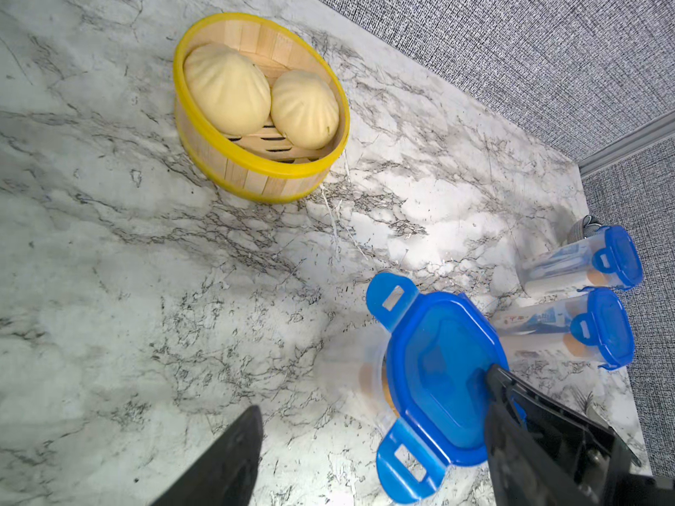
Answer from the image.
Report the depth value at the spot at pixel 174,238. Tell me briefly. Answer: Depth: 266 millimeters.
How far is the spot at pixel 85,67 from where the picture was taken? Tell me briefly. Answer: 275 millimeters.
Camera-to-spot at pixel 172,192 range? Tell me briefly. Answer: I'd say 275 millimeters.
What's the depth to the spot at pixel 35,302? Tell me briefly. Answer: The camera is 221 millimeters from the spot at pixel 35,302.
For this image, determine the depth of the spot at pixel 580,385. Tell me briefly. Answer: The spot at pixel 580,385 sits about 457 millimeters away.
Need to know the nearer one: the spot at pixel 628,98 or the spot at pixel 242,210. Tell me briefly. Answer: The spot at pixel 242,210 is closest.
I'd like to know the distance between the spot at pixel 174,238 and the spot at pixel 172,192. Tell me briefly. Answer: Estimated: 42 millimeters.
